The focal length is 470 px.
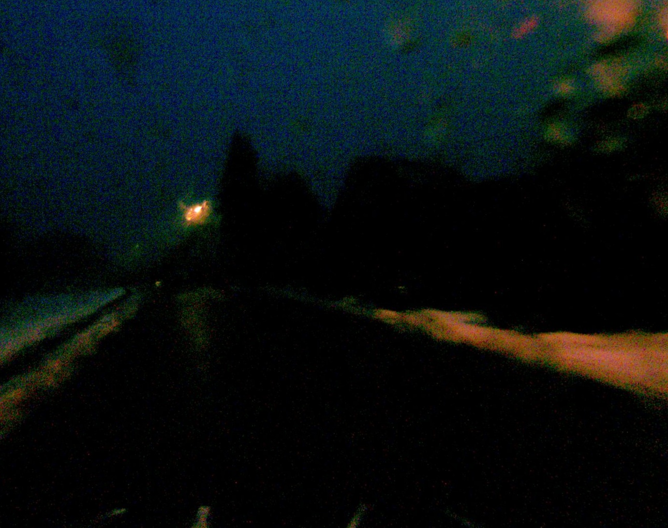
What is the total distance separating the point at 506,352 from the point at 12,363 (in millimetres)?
8629

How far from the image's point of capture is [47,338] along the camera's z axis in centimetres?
927

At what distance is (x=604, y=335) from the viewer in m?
12.3

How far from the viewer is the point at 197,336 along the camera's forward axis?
36.6 feet

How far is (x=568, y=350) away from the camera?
9.58m

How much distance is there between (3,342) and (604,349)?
11437 millimetres

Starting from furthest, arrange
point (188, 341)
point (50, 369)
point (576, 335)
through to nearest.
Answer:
point (576, 335), point (188, 341), point (50, 369)

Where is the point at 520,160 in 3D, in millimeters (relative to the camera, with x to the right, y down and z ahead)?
(425, -256, 1351)

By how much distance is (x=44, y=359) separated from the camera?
7598 mm

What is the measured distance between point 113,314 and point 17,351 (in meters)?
6.91

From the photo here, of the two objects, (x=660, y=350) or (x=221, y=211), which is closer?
(x=660, y=350)

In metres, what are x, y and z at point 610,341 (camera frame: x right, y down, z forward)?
(5.21, 1.58, 11.45)

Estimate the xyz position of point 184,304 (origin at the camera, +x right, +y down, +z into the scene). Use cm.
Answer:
(-706, 188, 2073)

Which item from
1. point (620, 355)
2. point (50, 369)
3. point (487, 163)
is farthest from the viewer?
point (620, 355)

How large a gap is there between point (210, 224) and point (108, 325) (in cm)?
6018

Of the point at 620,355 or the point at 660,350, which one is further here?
the point at 660,350

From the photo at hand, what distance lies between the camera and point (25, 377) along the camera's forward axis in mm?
6324

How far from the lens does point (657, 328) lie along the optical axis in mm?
11216

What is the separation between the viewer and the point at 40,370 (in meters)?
6.70

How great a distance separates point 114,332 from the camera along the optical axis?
35.4 feet

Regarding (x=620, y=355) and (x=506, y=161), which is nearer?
(x=506, y=161)

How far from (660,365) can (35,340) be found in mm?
10849

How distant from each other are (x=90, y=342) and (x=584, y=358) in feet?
28.5
